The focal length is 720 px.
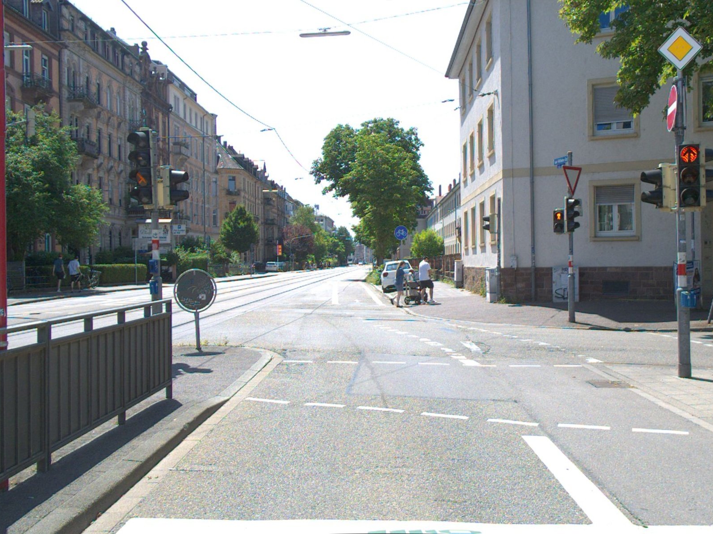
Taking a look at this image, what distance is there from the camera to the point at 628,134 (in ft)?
70.8

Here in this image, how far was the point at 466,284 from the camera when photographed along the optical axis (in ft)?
104

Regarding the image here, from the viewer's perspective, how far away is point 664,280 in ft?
69.6

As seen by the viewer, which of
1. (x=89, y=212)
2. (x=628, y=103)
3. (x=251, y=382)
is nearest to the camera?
(x=251, y=382)

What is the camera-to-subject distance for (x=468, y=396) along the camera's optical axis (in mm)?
8430

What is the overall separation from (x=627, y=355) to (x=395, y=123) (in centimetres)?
5372

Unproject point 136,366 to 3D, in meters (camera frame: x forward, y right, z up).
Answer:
(6.68, -2.02, -0.87)

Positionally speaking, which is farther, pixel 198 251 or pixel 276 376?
pixel 198 251

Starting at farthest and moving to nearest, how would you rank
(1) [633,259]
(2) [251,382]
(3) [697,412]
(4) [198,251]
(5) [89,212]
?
1. (4) [198,251]
2. (5) [89,212]
3. (1) [633,259]
4. (2) [251,382]
5. (3) [697,412]

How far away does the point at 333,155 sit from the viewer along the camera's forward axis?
59893 millimetres

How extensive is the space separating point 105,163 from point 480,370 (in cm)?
5427

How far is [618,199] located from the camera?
21.9 meters

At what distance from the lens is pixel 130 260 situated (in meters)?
56.7

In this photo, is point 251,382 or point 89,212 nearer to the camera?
point 251,382

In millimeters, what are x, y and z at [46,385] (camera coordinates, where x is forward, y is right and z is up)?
(4819, -2036, -740)

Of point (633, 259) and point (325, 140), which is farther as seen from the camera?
point (325, 140)

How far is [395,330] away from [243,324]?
13.1 ft

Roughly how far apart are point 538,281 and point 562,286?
33.7 inches

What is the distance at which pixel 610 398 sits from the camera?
823cm

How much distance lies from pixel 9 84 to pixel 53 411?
6.69ft

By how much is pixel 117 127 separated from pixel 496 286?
4691cm

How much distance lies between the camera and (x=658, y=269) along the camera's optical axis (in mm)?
21280

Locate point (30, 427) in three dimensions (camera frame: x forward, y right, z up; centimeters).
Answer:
(462, -205, -96)
